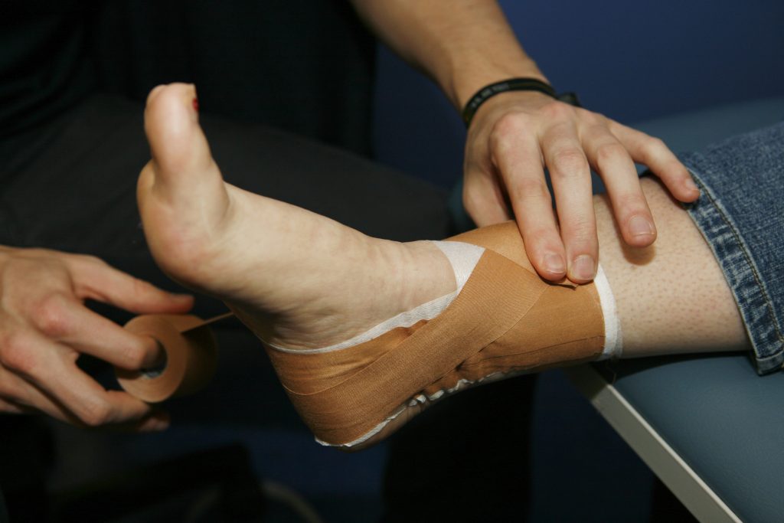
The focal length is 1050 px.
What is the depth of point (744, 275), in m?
0.479
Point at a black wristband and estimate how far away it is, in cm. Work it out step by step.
Pixel: (513, 86)
Opposite edges: (465, 103), (576, 94)
Size in pixels = sqrt((576 - 465)**2 + (103 - 94)**2) = 111 px
Physical size ~ 6.5 cm
Depth = focal length * physical size / size in pixels = 1050 * 6.5 / 111 = 61.5 cm
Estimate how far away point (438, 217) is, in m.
0.653
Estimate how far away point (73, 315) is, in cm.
52.7
